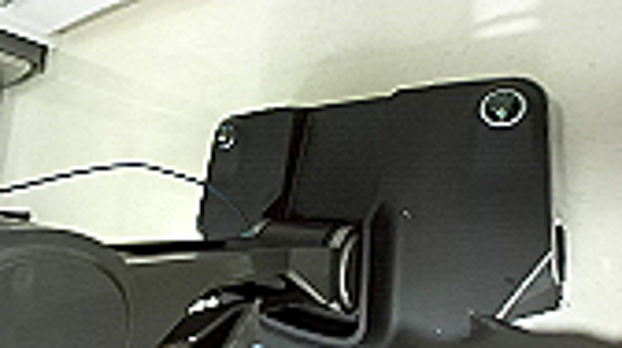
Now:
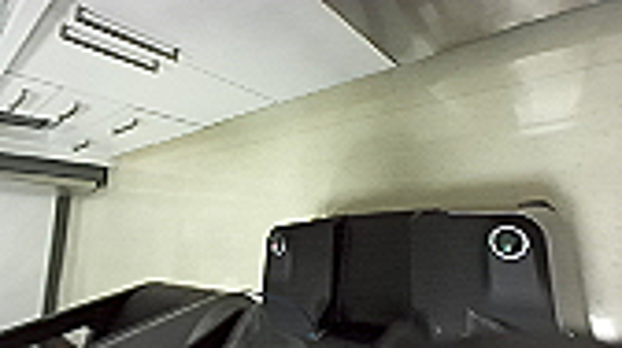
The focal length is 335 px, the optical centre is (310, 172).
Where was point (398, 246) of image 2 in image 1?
[367, 132]
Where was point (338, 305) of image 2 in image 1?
[290, 199]
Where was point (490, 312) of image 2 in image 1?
[473, 188]
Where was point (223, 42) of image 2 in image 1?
out of view
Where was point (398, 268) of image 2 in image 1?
[365, 156]
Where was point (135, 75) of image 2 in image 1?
out of view
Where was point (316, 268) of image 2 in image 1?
[269, 159]
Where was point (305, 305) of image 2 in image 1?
[252, 200]
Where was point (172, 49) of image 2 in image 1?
out of view
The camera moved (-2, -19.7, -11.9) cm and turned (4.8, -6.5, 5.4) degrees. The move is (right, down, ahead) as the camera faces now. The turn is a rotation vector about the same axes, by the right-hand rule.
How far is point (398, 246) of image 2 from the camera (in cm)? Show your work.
Match in image 1: (367, 132)
Lens distortion: small
Corrected for the turn = (367, 132) rotated by (-4.8, 6.5, -5.4) degrees = (404, 152)
Shift in y = 152 - 246 = -94 px
Pixels from centre = 152 - 172 = -20 px
Depth = (focal length * move down - pixels from centre * move ahead) / shift = (335 * (-19.7) - (-20) * (-11.9)) / (-94) = (-6599.5 - 238) / (-94) = -6837.5 / (-94) = 72.7 cm
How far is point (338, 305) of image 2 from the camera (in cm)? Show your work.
Match in image 1: (290, 199)
Lens distortion: small
Corrected for the turn = (290, 199) rotated by (-4.8, 6.5, -5.4) degrees = (332, 227)
Shift in y = 227 - 305 = -78 px
Pixels from centre = 227 - 172 = 55 px
Depth = (focal length * move down - pixels from centre * move ahead) / shift = (335 * (-19.7) - 55 * (-11.9)) / (-78) = (-6599.5 - (-654.5)) / (-78) = -5945 / (-78) = 76.2 cm
